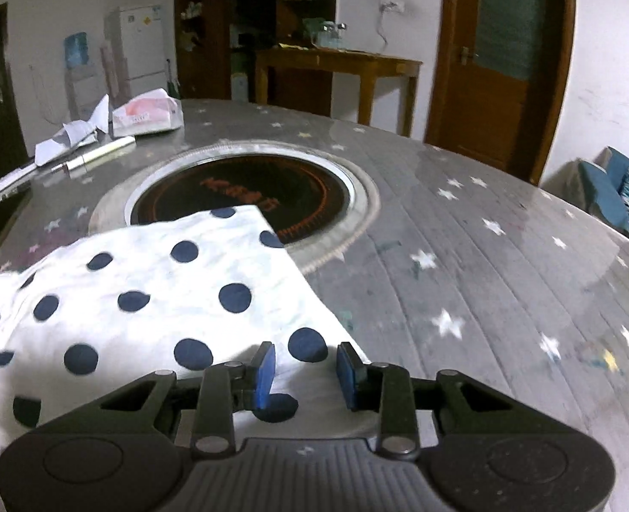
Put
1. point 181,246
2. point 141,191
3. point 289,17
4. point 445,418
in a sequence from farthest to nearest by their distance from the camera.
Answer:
point 289,17, point 141,191, point 181,246, point 445,418

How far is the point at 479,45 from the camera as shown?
1.63 metres

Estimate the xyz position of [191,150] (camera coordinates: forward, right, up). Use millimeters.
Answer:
(441, -186, 164)

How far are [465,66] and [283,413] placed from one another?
7.922 feet

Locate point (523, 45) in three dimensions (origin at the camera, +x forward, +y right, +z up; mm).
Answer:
(1427, 1406, 1437)

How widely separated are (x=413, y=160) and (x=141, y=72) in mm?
3384

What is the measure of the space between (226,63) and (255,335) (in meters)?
3.78

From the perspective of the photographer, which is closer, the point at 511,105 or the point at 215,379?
the point at 215,379

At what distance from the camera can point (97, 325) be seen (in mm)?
141

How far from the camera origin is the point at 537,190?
41.6cm

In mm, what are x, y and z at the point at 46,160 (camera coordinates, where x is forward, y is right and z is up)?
(429, -513, 195)

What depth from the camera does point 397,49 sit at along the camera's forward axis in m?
1.83

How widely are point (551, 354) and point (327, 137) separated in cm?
44.0

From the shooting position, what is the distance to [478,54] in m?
1.67

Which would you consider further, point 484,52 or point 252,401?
point 484,52

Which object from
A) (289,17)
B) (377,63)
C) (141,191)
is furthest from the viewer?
(289,17)

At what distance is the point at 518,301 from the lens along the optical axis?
220mm

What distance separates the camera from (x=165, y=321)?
0.501 ft

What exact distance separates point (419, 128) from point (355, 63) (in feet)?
2.97

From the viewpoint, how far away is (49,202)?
326 mm

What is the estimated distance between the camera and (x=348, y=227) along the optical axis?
0.943 feet

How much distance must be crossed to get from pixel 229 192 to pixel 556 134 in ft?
6.78
